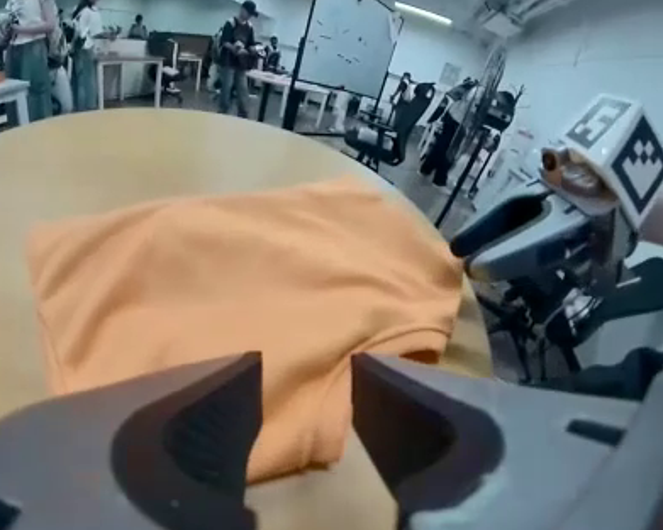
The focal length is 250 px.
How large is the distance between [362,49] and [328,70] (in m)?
0.433

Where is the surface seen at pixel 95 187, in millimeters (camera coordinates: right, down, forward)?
(-317, -95, 252)

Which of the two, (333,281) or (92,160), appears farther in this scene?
(92,160)

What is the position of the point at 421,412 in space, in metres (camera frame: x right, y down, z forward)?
(0.028, 0.046, 0.074)

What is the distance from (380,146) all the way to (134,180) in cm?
204.2

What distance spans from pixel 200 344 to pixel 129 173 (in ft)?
1.031

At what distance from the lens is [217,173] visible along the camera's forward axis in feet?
1.181

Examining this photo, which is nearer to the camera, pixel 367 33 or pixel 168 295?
pixel 168 295

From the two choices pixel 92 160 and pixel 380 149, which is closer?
pixel 92 160

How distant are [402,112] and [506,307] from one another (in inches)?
70.10

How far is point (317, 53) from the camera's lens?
4.907 feet

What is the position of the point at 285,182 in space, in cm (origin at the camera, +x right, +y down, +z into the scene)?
(-7.5, -13.6, 39.9)

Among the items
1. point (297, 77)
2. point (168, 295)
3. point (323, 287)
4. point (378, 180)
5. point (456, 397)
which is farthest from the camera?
point (297, 77)

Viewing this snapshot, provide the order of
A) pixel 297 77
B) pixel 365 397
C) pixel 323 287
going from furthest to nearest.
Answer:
1. pixel 297 77
2. pixel 323 287
3. pixel 365 397

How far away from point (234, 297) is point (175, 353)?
2.36 inches

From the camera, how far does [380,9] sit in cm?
152.1

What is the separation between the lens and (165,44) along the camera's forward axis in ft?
8.746

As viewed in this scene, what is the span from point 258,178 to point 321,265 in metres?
0.234

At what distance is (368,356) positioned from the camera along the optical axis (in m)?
0.113

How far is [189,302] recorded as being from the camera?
17.0 cm

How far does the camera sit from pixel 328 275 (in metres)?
0.225

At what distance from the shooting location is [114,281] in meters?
0.144

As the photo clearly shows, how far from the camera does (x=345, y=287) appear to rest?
0.227 m
